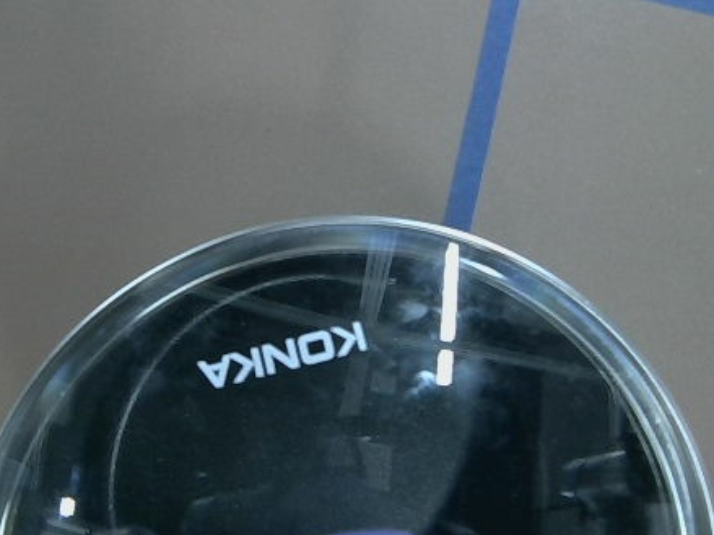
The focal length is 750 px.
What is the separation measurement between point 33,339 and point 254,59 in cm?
12.3

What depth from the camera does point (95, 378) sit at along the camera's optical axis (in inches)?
7.58

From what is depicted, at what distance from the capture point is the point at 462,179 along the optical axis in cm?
26.9

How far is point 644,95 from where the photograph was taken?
27.7 centimetres

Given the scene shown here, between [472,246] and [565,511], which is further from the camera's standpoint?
[565,511]

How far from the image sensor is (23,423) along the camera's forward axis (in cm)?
18.2

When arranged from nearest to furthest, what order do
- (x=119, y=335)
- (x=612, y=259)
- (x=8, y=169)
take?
(x=119, y=335)
(x=8, y=169)
(x=612, y=259)

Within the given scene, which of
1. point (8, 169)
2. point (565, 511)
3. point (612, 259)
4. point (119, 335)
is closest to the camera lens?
point (119, 335)

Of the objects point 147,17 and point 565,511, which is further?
point 147,17

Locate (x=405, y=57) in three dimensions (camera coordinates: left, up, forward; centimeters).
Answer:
(-1.7, 7.4, 26.7)

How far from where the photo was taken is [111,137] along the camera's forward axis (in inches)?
10.09

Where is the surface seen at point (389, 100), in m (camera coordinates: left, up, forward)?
(-0.011, 0.059, 0.267)

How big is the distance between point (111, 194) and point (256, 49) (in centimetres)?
7.1

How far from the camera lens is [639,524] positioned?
205mm

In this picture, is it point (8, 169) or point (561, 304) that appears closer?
point (561, 304)

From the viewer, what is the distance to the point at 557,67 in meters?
0.27

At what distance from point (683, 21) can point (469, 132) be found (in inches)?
3.47

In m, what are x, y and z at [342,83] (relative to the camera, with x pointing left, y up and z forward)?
(0.005, 0.065, 0.265)

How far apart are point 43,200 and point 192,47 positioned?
74 millimetres

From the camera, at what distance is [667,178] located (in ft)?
0.91

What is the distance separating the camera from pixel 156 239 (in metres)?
0.26

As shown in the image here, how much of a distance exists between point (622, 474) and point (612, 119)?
128 mm

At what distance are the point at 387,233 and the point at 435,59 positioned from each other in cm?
9.8
